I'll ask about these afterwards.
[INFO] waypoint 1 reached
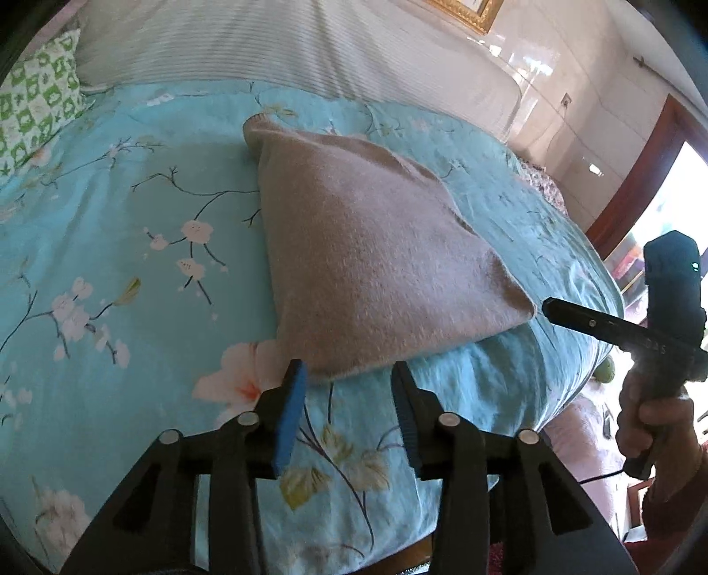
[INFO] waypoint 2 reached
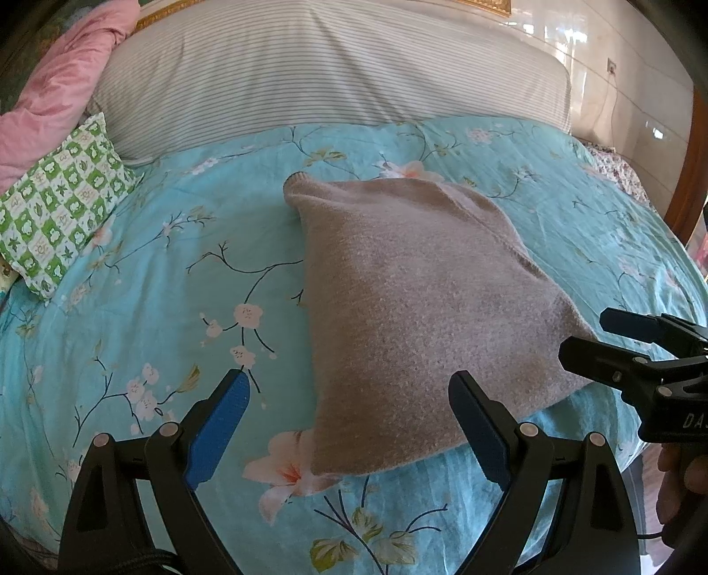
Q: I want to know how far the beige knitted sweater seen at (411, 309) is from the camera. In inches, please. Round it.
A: 6 inches
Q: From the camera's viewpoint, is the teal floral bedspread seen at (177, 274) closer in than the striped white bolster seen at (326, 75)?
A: yes
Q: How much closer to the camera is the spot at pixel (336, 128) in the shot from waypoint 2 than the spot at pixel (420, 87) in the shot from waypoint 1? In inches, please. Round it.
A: 3 inches
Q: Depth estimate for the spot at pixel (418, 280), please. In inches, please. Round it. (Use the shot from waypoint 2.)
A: 7 inches
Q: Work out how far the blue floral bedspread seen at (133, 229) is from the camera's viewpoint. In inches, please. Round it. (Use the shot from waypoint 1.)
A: 7 inches
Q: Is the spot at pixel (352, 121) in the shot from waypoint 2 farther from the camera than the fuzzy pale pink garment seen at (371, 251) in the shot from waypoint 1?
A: yes
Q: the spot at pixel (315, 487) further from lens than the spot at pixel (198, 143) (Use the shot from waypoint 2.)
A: no
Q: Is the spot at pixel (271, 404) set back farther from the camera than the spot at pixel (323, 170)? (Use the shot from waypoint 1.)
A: no
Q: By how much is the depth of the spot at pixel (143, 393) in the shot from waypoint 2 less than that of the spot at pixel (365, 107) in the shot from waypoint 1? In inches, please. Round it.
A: 13 inches
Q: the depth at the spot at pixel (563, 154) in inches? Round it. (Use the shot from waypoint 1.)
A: 51 inches
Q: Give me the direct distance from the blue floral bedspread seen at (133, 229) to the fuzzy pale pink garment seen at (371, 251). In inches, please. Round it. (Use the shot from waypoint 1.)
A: 8 inches
